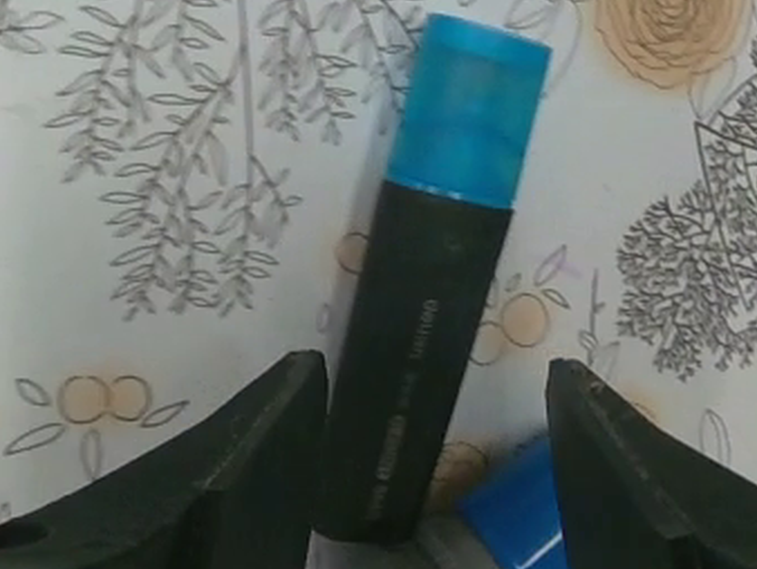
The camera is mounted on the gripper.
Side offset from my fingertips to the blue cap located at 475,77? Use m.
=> Right: 0.007 m
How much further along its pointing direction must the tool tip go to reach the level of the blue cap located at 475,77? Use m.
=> About 0.049 m
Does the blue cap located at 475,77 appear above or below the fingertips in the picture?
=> Above
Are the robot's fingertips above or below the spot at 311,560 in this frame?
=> Above
